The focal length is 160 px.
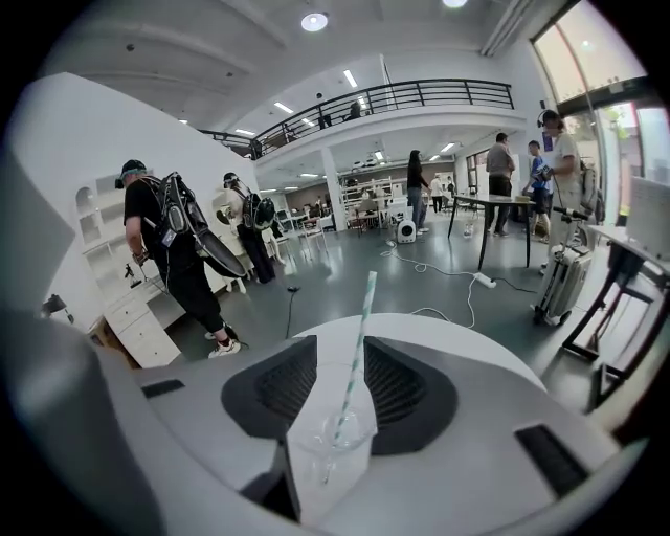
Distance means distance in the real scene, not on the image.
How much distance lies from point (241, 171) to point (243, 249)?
1534 mm

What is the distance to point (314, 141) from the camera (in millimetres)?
3650

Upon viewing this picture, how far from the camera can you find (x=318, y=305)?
1.539 meters

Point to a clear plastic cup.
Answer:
[333,445]

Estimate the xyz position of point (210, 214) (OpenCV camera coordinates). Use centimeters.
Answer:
(-187.2, -72.2, 191.1)

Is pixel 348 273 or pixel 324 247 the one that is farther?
pixel 324 247

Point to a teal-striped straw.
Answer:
(359, 343)

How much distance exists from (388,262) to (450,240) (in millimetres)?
1306

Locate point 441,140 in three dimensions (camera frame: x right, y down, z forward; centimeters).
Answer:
(317.5, -375.2, 360.0)

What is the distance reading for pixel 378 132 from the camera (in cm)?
311.1

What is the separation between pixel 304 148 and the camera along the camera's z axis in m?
3.823

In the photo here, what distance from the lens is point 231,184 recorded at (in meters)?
1.710

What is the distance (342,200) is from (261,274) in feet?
10.351

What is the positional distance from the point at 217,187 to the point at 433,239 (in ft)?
12.262

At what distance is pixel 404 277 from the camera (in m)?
1.638

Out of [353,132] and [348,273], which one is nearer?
[348,273]

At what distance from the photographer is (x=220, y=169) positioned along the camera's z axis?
6.623 feet

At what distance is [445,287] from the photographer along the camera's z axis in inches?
51.53

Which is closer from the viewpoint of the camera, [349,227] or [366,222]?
[366,222]
